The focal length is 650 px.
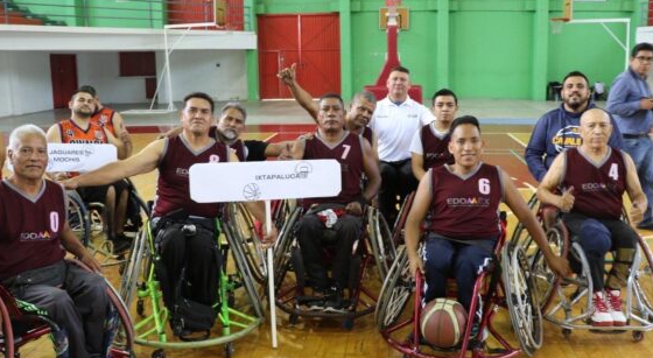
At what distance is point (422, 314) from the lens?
3043mm

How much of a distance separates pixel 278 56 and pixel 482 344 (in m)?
16.9

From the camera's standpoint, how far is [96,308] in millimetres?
2753

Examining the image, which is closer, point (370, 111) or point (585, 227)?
point (585, 227)

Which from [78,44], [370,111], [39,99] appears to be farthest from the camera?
[39,99]

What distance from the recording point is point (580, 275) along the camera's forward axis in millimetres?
3633

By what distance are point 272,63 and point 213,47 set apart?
2.47 meters

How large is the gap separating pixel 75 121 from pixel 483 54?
15345 mm

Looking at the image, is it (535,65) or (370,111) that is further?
(535,65)

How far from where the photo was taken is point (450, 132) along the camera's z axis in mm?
3417

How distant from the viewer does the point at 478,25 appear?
18203mm

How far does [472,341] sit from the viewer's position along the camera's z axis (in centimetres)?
309

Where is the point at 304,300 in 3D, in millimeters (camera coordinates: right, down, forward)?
(-121, 681, 3646)

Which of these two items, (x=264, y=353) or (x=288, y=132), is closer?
(x=264, y=353)

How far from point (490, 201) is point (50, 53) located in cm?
1750

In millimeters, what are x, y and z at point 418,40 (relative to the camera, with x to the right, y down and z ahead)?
(2623, -3976, 18469)

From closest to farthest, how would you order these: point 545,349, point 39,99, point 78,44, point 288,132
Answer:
point 545,349, point 288,132, point 78,44, point 39,99

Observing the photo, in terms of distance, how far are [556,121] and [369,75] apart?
589 inches

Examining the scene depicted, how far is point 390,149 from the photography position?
480 centimetres

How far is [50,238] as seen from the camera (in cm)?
279

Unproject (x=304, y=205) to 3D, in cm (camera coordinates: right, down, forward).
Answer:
(-13, 16, 385)

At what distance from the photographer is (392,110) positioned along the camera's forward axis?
15.8ft

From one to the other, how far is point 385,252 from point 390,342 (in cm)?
89
